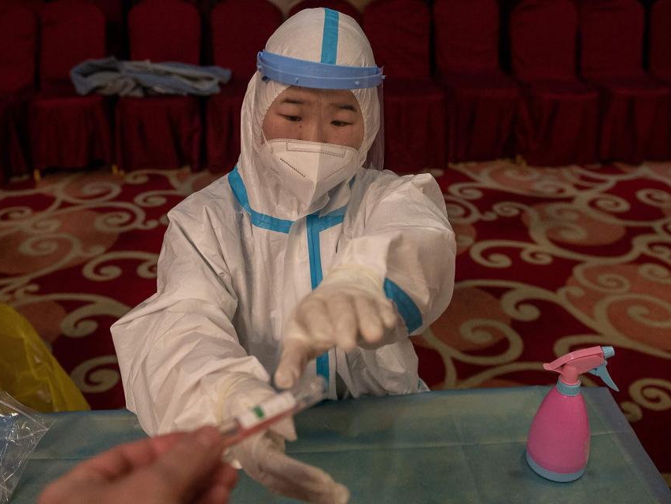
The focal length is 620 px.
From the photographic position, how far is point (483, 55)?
447cm

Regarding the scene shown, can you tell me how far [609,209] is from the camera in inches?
147

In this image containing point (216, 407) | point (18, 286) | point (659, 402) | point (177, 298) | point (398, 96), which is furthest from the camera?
point (398, 96)

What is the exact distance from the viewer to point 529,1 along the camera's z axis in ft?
14.5

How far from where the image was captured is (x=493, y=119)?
165 inches

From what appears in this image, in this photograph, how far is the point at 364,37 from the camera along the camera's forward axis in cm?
120

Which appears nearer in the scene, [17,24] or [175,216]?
[175,216]

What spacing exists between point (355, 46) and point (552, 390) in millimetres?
710

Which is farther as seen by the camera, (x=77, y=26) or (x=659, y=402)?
(x=77, y=26)

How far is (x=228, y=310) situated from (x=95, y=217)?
274cm

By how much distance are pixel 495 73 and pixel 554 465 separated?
12.6ft

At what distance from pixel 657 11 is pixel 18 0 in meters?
4.58

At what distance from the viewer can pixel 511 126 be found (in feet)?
14.0

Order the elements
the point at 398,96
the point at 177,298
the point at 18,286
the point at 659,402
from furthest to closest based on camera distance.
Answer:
the point at 398,96 > the point at 18,286 > the point at 659,402 > the point at 177,298

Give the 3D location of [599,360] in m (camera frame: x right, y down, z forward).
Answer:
(0.45, 0.19, 1.06)

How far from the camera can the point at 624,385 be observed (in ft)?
7.54

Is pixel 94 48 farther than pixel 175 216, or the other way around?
pixel 94 48

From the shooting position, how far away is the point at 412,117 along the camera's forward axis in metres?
4.02

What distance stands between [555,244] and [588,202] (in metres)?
0.68

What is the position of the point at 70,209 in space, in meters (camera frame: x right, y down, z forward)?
(-1.59, -0.25, 3.69)

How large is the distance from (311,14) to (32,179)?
11.6 ft

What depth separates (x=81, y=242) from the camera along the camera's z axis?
3300 mm

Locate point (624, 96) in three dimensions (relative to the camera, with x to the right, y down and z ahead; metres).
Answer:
(1.94, -1.04, 4.14)
